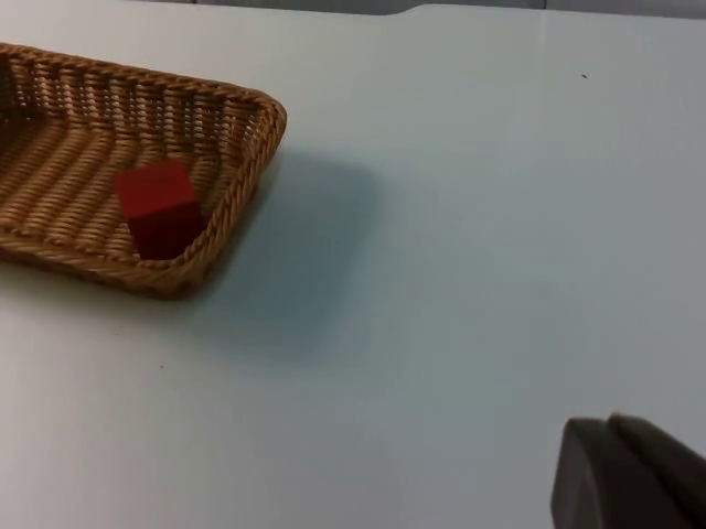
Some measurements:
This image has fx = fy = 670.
Prompt: Guess how far the basket at pixel (259, 132) is from the lens. (in m) Answer in JSON.
Response: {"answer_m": 0.524}

Prompt: Which of the cube at pixel (159, 203) or point (414, 513) is the shorter distance from the camera? Answer in JSON.
Response: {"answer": "point (414, 513)"}

Prompt: I wonder if point (522, 346) is further away from the camera than point (513, 175). Answer in JSON.
Response: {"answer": false}

Prompt: please estimate depth for point (344, 60)
(in m) Answer in JSON.
Response: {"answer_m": 0.675}

Prompt: I'd like the distance from the camera to point (704, 155). (in m) Answer in JSON.
Response: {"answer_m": 0.574}

Prompt: Find the distance between point (312, 111) and the camera. (in m) Answer in JSON.
Response: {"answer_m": 0.623}

Prompt: Measure the basket at pixel (259, 132) to the cube at pixel (159, 203), straight line. (in m) Answer in JSON.
Response: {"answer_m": 0.100}

Prompt: Please report the distance between the lens and point (335, 61). (in m) Answer in JSON.
Response: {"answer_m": 0.674}

